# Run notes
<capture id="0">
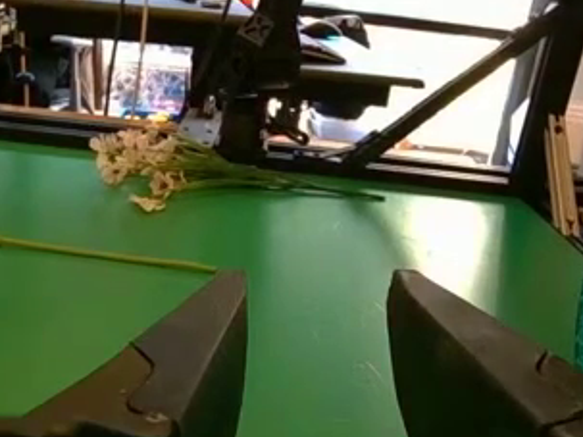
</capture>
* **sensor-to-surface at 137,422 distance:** 6 centimeters
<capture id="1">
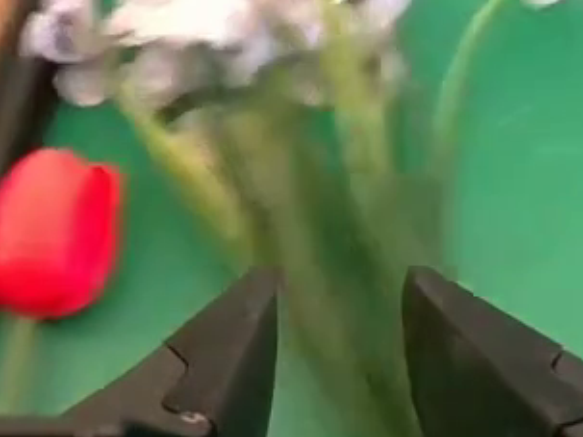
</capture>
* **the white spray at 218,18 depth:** 19 centimeters
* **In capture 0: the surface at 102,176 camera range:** 68 centimeters
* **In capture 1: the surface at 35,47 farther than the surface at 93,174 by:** 3 centimeters
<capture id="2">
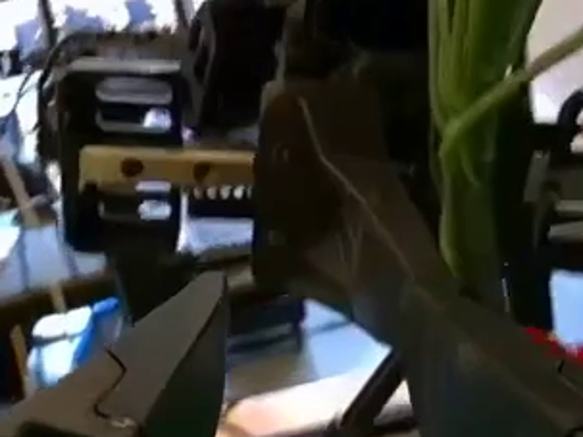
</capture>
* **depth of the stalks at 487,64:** 11 centimeters
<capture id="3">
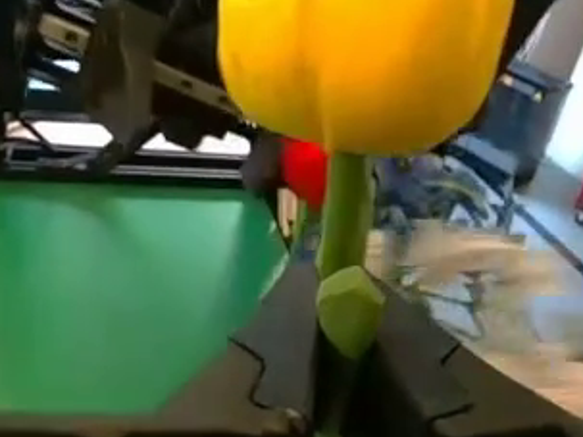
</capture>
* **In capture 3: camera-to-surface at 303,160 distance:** 28 centimeters
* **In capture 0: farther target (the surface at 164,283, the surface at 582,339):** the surface at 164,283
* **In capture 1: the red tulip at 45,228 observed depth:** 17 centimeters
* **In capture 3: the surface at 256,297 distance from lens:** 68 centimeters
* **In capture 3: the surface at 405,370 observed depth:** 7 centimeters
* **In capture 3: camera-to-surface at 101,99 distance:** 30 centimeters
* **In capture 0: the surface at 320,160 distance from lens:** 79 centimeters
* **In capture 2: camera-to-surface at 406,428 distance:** 66 centimeters
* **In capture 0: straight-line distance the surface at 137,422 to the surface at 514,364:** 4 centimeters
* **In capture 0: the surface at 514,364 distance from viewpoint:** 7 centimeters
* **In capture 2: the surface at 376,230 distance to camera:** 13 centimeters
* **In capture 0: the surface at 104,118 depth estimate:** 82 centimeters
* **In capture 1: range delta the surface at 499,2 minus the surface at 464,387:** 13 centimeters
